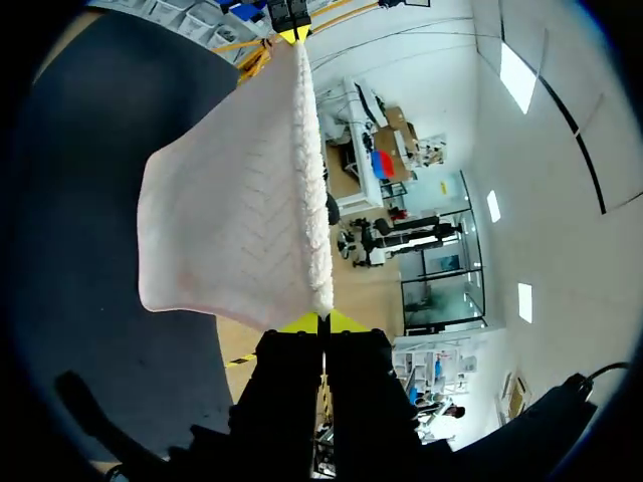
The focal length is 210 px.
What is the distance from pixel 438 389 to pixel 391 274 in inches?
97.18

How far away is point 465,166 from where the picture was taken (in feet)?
12.218

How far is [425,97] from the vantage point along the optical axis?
2.139 m

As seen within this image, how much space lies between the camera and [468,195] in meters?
3.796

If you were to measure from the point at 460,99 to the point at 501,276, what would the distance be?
295.8 centimetres

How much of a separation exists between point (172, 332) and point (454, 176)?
5.131 meters

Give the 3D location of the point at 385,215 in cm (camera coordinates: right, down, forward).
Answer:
(119.1, -47.9, 416.5)

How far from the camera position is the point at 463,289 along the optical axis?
3692 mm

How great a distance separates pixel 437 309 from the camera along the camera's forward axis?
3933mm

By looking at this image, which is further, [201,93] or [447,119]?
[447,119]

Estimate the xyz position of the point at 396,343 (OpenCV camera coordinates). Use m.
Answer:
(1.340, 2.015, 3.551)

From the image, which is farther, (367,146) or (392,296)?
(392,296)

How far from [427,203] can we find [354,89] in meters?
3.356

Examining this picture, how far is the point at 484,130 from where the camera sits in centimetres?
236.0

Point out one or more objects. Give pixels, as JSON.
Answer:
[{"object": "towel", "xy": [242, 211]}]

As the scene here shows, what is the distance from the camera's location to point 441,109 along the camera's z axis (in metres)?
2.311

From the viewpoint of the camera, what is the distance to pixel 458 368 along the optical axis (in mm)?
2513
